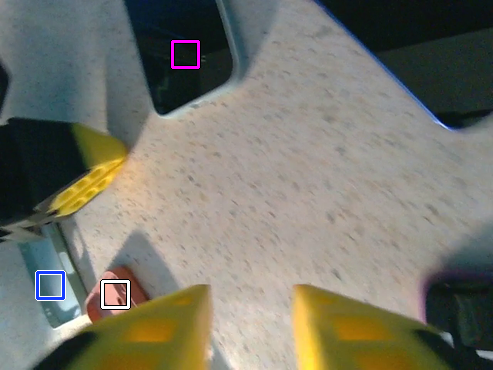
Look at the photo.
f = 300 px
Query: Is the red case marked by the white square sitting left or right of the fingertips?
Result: Left, no doubt.
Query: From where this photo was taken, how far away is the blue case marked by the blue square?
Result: About 319 millimetres.
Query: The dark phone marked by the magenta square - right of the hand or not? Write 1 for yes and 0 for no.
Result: 0
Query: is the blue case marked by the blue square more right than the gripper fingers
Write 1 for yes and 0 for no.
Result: 0
